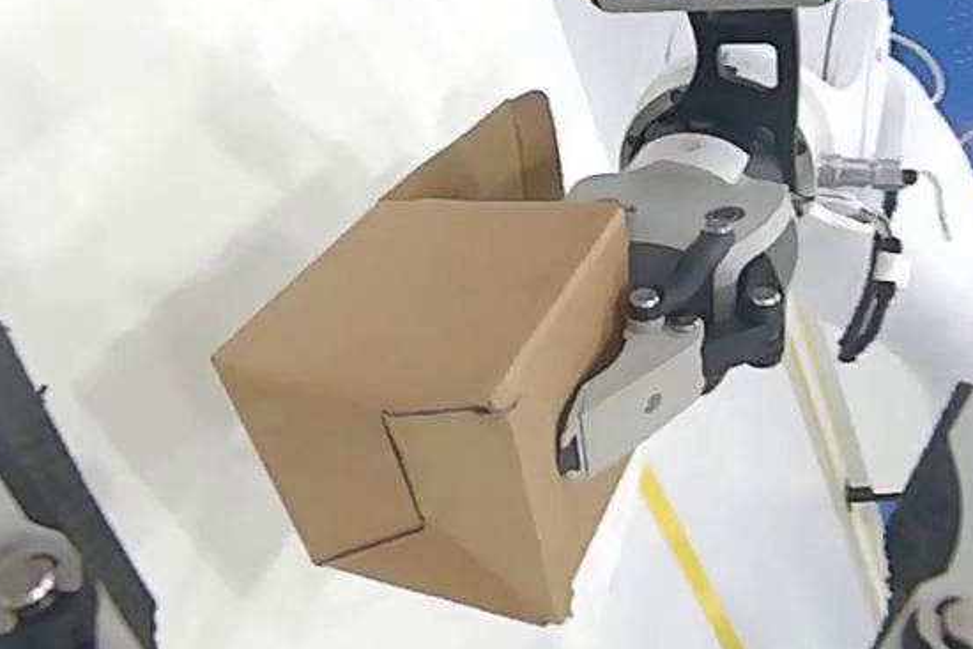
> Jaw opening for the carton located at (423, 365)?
11.1 centimetres.
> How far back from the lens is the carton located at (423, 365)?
18.6 centimetres.
